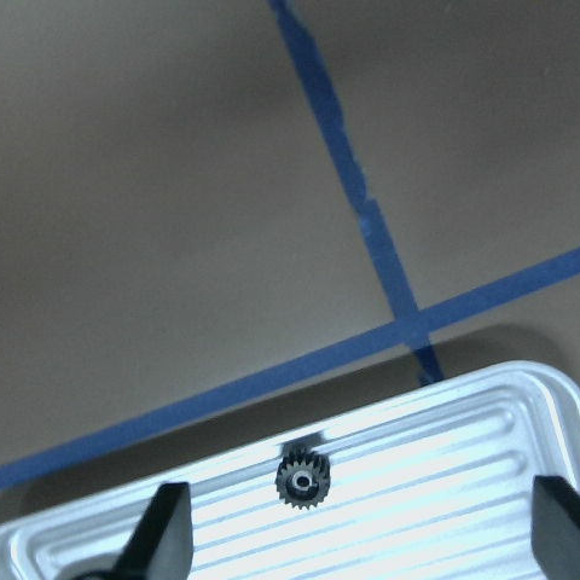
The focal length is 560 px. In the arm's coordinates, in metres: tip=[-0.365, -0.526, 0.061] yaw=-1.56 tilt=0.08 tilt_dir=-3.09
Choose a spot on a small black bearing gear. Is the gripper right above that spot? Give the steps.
Small black bearing gear: at (305, 470)
Going straight down, the gripper lands at: (345, 401)
Error right in the picture ~ -0.016 m
Error up in the picture ~ -0.023 m
Picture right, in the arm's axes = (cos(yaw), sin(yaw)) = (cos(-1.56), sin(-1.56)) = (0.011, -1.000)
Picture up, in the arm's axes = (-sin(yaw), cos(yaw)) = (1.000, 0.011)
Move = error right * picture right + error up * picture up = -0.016 * (0.011, -1.000) + (-0.023) * (1.000, 0.011) = (-0.023, 0.016) m
Goal = tip + move = (-0.365, -0.526) + (-0.023, 0.016) = (-0.388, -0.510) m
Distance to move = sqrt((-0.023)**2 + 0.016**2) = 0.028 m
Lined up (within 0.02 m)? 0.028 >= 0.02, so no
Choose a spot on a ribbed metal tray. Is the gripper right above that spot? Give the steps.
Ribbed metal tray: at (436, 464)
Going straight down, the gripper lands at: (345, 401)
Error right in the picture ~ 0.037 m
Error up in the picture ~ -0.027 m
Picture right, in the arm's axes = (cos(yaw), sin(yaw)) = (cos(-1.56), sin(-1.56)) = (0.011, -1.000)
Picture up, in the arm's axes = (-sin(yaw), cos(yaw)) = (1.000, 0.011)
Move = error right * picture right + error up * picture up = 0.037 * (0.011, -1.000) + (-0.027) * (1.000, 0.011) = (-0.027, -0.037) m
Goal = tip + move = (-0.365, -0.526) + (-0.027, -0.037) = (-0.392, -0.563) m
Distance to move = sqrt((-0.027)**2 + (-0.037)**2) = 0.046 m
Lined up (within 0.02 m)? 0.046 >= 0.02, so no
